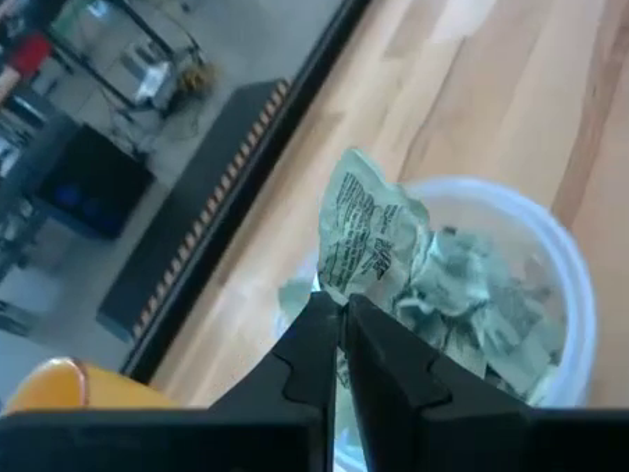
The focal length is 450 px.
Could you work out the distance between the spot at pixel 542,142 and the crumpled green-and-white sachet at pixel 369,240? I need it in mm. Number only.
178
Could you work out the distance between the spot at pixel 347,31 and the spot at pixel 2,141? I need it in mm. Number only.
2895
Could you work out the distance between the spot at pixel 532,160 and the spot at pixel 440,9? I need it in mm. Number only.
191
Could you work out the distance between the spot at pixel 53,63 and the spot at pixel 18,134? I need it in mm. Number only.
775
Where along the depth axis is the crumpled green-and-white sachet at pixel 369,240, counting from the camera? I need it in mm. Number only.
125
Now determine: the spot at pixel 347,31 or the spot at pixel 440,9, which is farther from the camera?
spot at pixel 347,31
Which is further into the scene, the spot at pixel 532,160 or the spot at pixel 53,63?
spot at pixel 53,63
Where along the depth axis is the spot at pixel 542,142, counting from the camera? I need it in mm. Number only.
253
